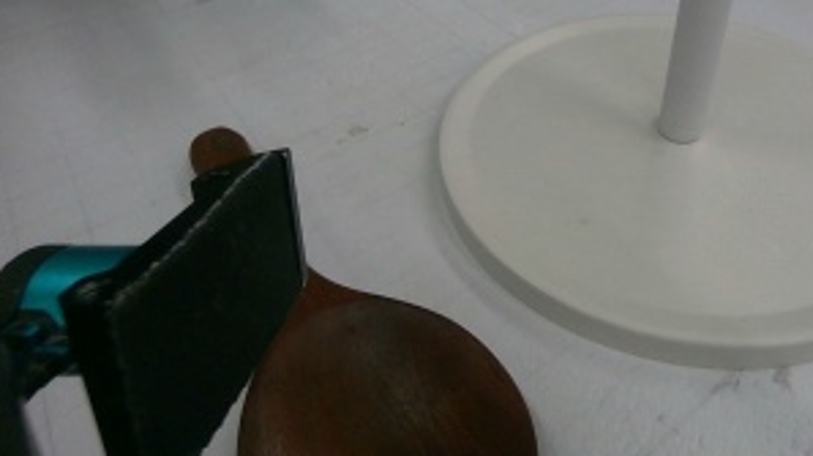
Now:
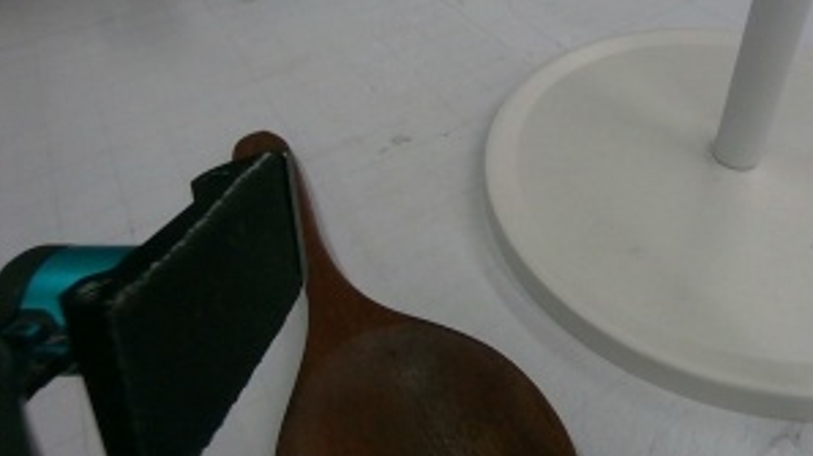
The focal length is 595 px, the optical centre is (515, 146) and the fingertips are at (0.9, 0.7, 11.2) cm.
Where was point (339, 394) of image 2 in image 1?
[301, 369]
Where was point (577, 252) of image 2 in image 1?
[528, 226]
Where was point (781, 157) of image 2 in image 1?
[722, 129]
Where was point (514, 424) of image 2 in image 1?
[470, 388]
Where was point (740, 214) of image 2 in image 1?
[683, 183]
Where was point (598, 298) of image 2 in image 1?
[549, 268]
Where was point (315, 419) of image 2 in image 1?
[277, 393]
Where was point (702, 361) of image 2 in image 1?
[647, 320]
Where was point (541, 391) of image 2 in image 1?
[497, 357]
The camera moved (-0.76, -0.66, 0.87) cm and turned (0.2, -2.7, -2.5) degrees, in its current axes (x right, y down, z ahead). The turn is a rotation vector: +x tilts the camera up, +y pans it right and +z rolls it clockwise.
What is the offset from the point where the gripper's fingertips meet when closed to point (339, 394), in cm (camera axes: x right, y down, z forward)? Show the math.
Same point in image 1: (301, 369)
Lens distortion: small
Corrected for the turn = (301, 369) rotated by (-0.2, 2.7, 2.5) degrees = (323, 359)
Disparity in y = 359 − 394 = -35 px
Pixels from centre = 359 − 146 = 213 px
Depth = (focal length × move down − pixels from centre × move ahead) ÷ disparity = (595 × (-0.66) − 213 × 0.87) ÷ (-35) = (-392.7 − 185.31) ÷ (-35) = -578.01 ÷ (-35) = 16.5 cm
Right of the camera = (x − centre x) × depth ÷ focal length = (339 − 515) × 16.5 ÷ 595 = -4.9 cm
Down from the camera = (y − centre y) × depth ÷ focal length = (394 − 146) × 16.5 ÷ 595 = 6.9 cm
From the fingertips = (right, down, depth) − fingertips = (-4.9, 6.9, 16.5) − (0.9, 0.7, 11.2) = (-5.8, 6.2, 5.3) cm
Between the fingers? no
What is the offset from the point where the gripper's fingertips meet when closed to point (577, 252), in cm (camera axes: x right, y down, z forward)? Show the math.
Same point in image 1: (528, 226)
Lens distortion: small
Corrected for the turn = (528, 226) rotated by (-0.2, 2.7, 2.5) degrees = (553, 229)
Disparity in x = 553 − 577 = -24 px
Pixels from centre = 553 − 515 = 38 px
Depth = (focal length × move right − pixels from centre × move ahead) ÷ disparity = (595 × (-0.76) − 38 × 0.87) ÷ (-24) = (-452.2 − 33.06) ÷ (-24) = -485.26 ÷ (-24) = 20.2 cm
Right of the camera = (x − centre x) × depth ÷ focal length = (577 − 515) × 20.2 ÷ 595 = 2.1 cm
Down from the camera = (y − centre y) × depth ÷ focal length = (252 − 146) × 20.2 ÷ 595 = 3.6 cm
From the fingertips = (right, down, depth) − fingertips = (2.1, 3.6, 20.2) − (0.9, 0.7, 11.2) = (1.2, 2.9, 9.0) cm
Between the fingers? no
